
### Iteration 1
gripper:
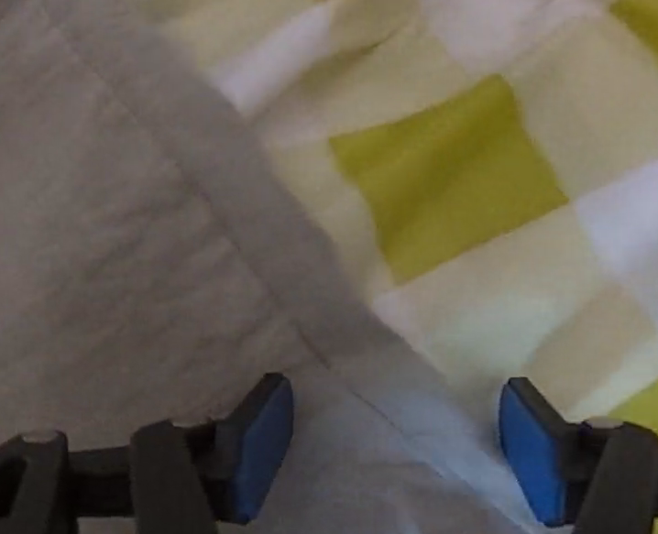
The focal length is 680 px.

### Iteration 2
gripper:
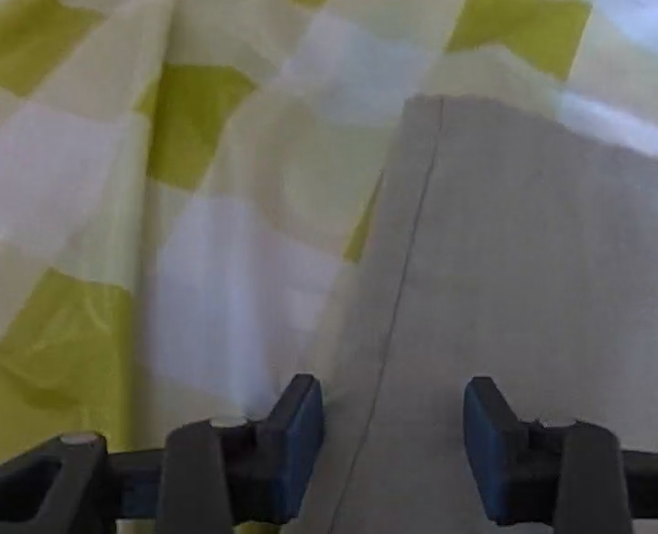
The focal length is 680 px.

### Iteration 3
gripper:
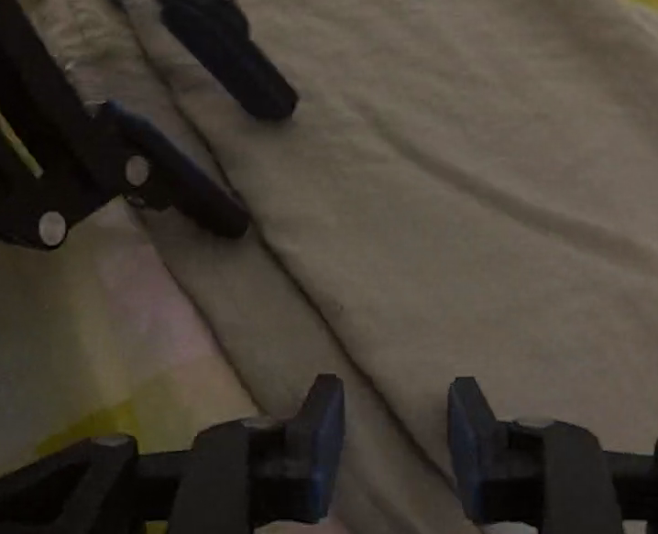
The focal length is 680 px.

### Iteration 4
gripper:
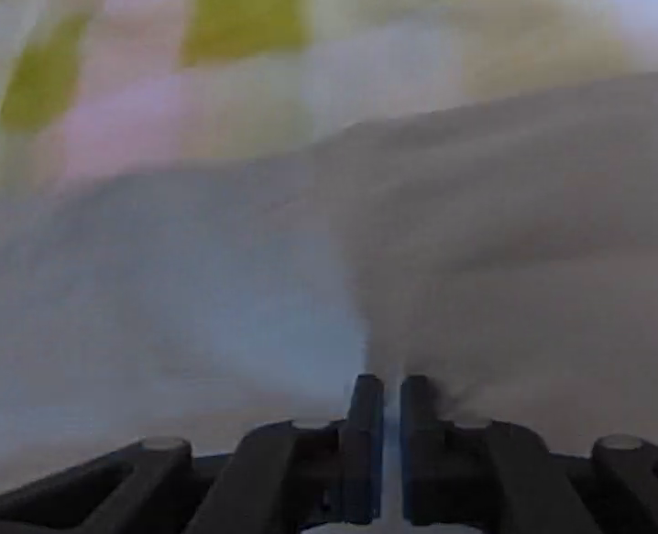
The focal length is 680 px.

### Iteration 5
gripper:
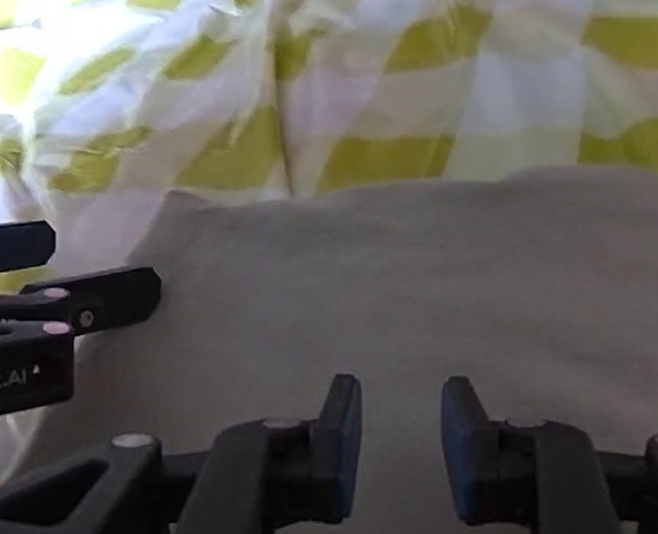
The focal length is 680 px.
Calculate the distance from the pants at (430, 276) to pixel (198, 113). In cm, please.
22.7
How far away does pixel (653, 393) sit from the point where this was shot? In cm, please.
16.3
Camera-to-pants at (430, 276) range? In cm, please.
21.3
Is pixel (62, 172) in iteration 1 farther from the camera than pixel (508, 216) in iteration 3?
no
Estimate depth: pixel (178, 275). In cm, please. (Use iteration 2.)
19.3
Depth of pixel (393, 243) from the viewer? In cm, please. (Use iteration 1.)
18.0
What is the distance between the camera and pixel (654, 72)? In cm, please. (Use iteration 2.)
27.1
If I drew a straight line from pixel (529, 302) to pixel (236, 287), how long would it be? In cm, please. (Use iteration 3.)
8.6
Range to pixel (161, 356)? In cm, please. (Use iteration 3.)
17.4
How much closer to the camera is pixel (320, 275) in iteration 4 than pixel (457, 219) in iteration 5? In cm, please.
5.0
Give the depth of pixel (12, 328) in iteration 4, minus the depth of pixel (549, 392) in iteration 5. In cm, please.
6.1
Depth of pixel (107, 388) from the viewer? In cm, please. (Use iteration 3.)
16.6
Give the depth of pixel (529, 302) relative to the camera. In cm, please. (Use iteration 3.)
19.7
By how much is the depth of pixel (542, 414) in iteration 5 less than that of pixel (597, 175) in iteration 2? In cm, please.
3.5
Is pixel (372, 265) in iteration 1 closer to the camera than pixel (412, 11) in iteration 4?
yes
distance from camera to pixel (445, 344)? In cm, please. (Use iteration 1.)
17.2
